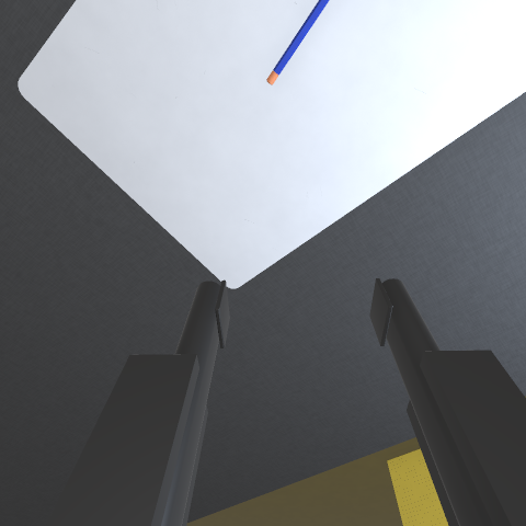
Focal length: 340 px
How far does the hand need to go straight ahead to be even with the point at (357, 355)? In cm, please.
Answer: 27.0 centimeters
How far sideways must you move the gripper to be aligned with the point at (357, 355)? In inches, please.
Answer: 4.8 inches right
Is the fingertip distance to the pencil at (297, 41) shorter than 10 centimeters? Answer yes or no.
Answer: No
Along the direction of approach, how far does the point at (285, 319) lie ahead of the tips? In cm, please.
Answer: 27.3 centimeters
